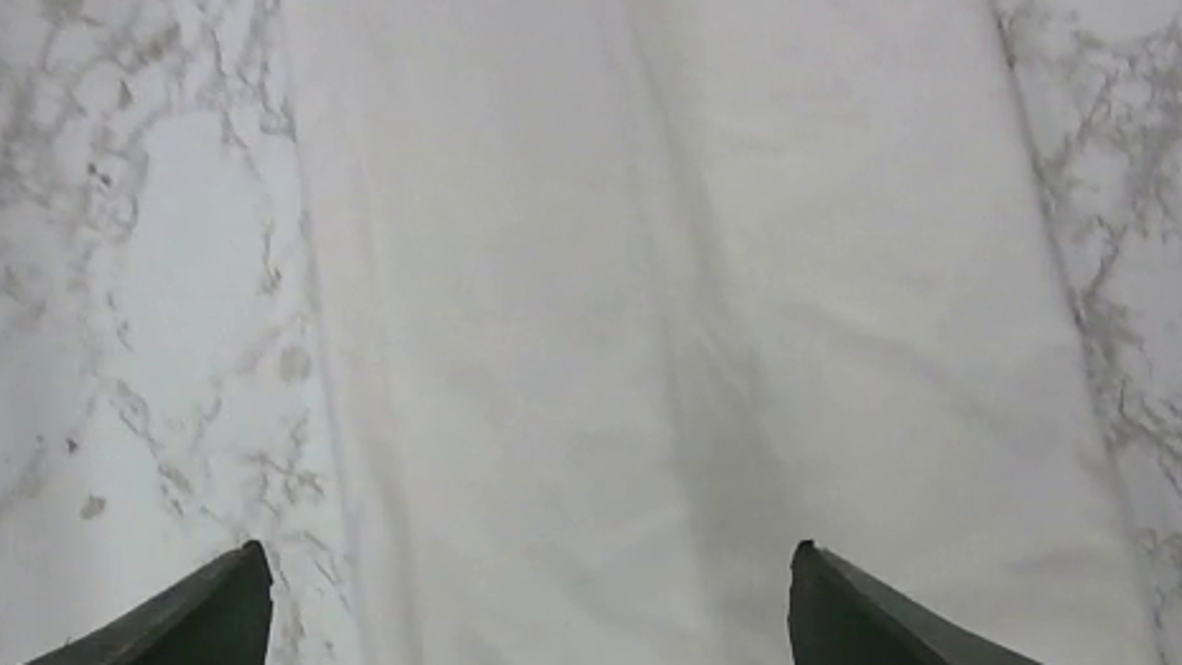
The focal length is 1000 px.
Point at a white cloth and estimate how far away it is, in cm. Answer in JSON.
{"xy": [689, 286], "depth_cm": 28.9}
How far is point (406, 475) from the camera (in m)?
0.312
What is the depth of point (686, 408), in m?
0.286
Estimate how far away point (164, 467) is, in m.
0.343
